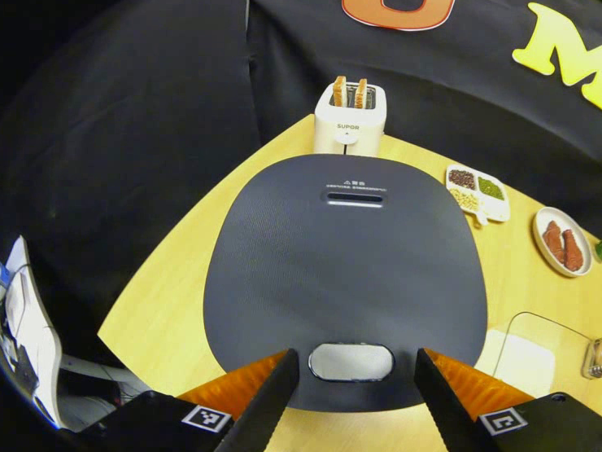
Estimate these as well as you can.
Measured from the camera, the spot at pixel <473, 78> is 42 centimeters away.
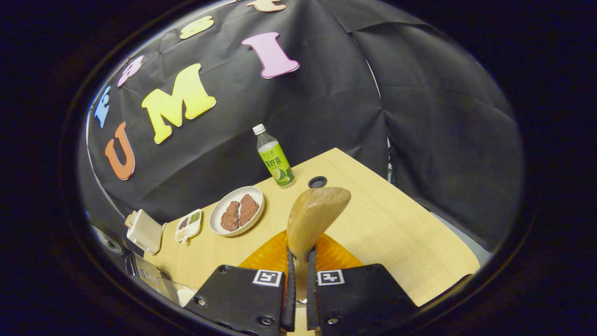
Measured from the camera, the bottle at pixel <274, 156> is 38 centimeters away.
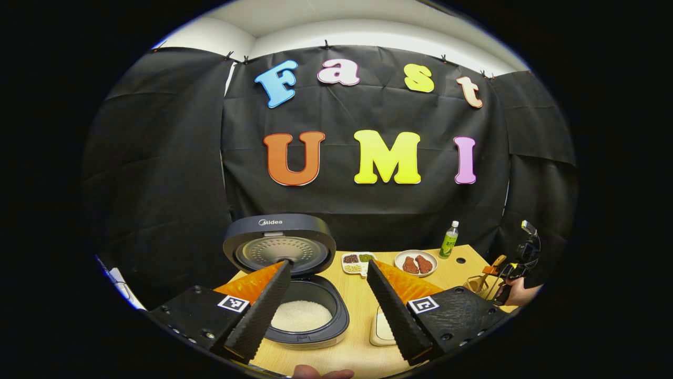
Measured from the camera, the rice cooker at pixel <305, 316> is 33 centimeters away.
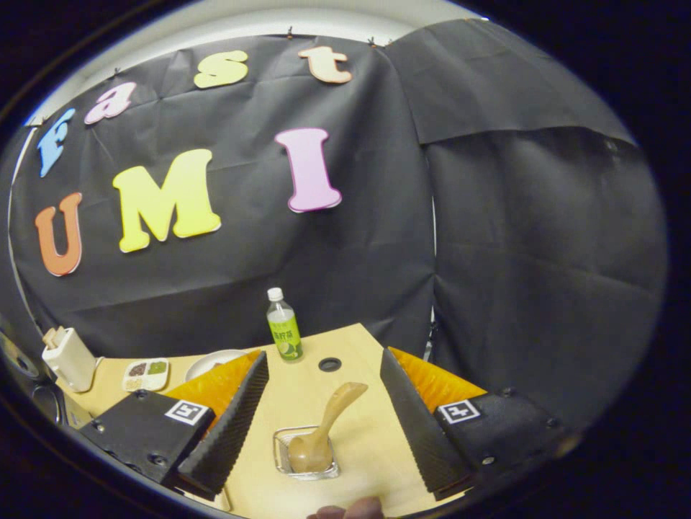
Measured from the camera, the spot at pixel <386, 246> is 82 centimeters away.
